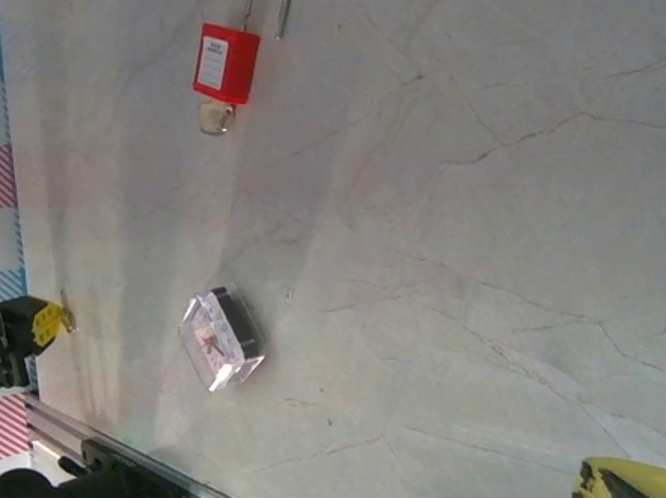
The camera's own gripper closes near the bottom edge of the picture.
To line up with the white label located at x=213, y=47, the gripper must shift left.
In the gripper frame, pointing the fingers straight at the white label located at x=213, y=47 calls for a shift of 4.1 centimeters to the left and 3.2 centimeters up.
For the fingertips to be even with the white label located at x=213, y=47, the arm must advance 34.3 centimeters.
